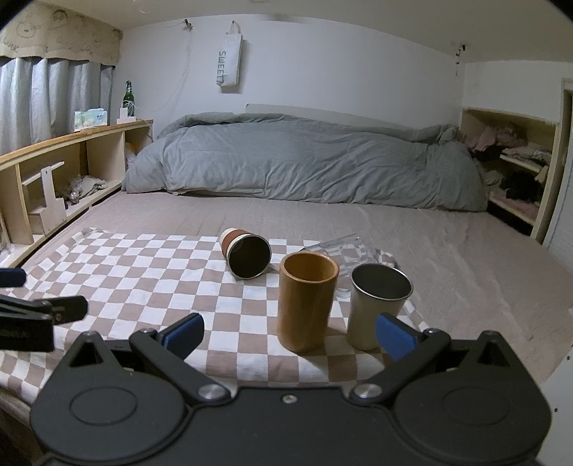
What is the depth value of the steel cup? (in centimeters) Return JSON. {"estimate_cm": 29.1}
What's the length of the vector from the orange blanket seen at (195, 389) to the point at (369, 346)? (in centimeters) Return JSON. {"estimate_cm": null}
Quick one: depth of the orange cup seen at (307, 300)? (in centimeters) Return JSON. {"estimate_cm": 29.1}
